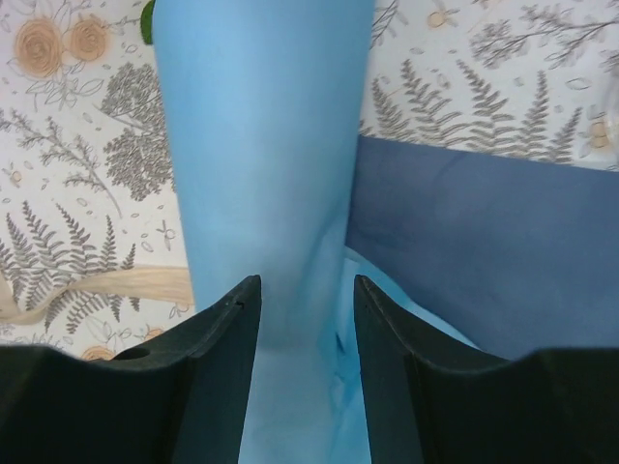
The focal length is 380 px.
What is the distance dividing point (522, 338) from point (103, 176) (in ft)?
0.959

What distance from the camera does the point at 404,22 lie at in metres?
0.213

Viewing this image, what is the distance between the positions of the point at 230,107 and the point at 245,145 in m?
0.018

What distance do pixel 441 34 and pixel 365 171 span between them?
0.283 feet

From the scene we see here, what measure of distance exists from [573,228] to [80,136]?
320 mm

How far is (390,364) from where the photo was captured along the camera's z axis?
81mm

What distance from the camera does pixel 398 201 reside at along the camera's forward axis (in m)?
0.227

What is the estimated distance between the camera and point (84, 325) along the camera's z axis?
11.23 inches

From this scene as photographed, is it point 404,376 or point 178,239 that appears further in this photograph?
point 178,239

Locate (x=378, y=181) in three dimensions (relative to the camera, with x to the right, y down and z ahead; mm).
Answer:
(41, -33, 227)

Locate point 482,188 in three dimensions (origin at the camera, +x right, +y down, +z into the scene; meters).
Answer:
(0.099, -0.028, 0.216)

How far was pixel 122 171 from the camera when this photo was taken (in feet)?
0.859

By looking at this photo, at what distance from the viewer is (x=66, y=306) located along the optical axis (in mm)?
286

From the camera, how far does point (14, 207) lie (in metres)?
0.284

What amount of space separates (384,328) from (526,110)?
0.178 metres

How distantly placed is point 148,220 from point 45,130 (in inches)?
4.01

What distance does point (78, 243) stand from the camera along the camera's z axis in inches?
10.90

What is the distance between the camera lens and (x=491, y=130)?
8.33 inches

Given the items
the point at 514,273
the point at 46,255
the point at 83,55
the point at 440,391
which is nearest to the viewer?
the point at 440,391

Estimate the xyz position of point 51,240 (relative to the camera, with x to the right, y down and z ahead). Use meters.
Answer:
(-0.193, 0.003, 0.281)

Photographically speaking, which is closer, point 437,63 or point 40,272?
point 437,63

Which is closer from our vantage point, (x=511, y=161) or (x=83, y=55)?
(x=511, y=161)

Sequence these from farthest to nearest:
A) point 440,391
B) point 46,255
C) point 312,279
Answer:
point 46,255 > point 312,279 > point 440,391
